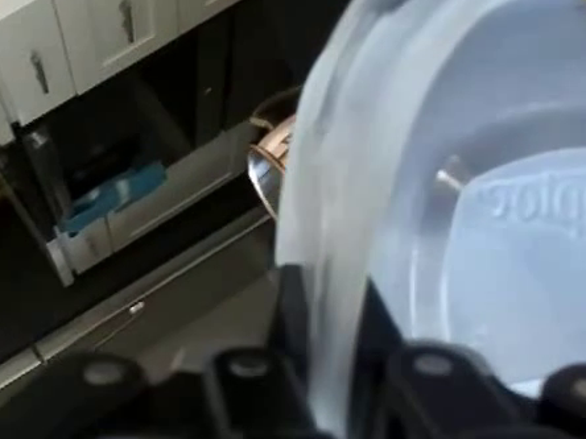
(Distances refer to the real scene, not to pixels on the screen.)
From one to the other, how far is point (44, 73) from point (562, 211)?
1.83m

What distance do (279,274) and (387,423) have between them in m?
0.04

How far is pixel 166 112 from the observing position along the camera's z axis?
2602mm

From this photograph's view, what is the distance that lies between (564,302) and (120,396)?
5.59 inches

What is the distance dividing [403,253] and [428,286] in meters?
0.01

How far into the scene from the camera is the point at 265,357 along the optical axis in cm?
13.1

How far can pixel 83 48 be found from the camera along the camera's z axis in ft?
6.49

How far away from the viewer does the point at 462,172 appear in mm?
219

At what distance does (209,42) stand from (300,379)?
237.5cm

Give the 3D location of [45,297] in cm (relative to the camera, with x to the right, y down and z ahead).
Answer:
(-78.7, 24.8, 300.0)

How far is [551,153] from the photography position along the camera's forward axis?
22.6 centimetres

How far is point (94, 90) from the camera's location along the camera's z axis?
2248 millimetres

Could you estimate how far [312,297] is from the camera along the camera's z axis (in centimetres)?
15.9

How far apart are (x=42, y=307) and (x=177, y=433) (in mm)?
2991

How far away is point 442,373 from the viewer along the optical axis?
0.427 ft

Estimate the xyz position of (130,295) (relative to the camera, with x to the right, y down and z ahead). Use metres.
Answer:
(-0.561, 0.263, 3.276)

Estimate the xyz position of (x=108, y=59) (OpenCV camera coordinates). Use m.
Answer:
(-0.406, -0.353, 2.104)

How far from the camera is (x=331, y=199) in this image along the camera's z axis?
0.16 m
